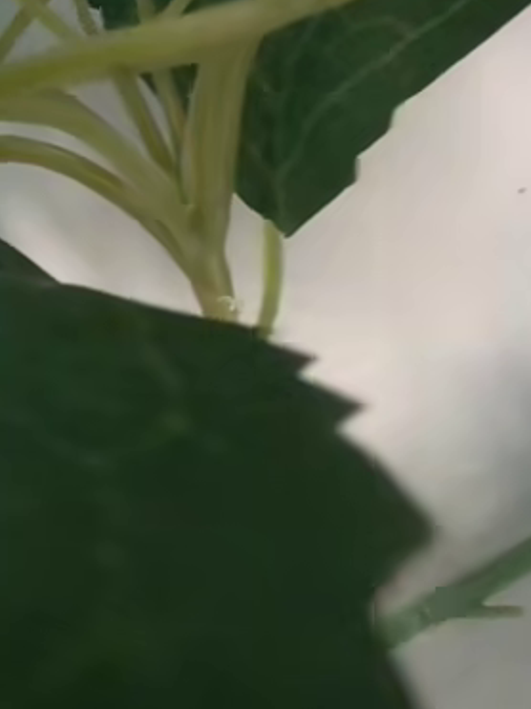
In this image, the depth of the point at (484,216) is roughly 130 millimeters.
The point at (470,402) appears at a camera distance of 145 millimeters.
The vector from the point at (484,216) to the point at (14,10) has a length of 96 millimeters.
The depth of the point at (18,211) is 125 millimeters.
The direct distance between the point at (470,402) and the point at (455,673) works out to 68 millimeters.
The actual distance between the point at (52,216) and the point at (245,255) is close to 33 millimeters.
